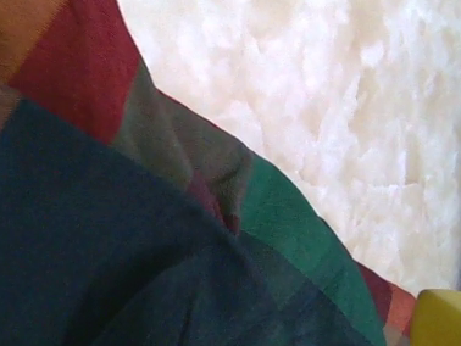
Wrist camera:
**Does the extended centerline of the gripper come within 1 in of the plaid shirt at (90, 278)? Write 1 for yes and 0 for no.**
0

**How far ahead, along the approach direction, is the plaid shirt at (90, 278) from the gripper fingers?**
43 mm from the fingertips.

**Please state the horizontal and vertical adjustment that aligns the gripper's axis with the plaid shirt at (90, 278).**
You'd move 24 mm to the left and 31 mm down.

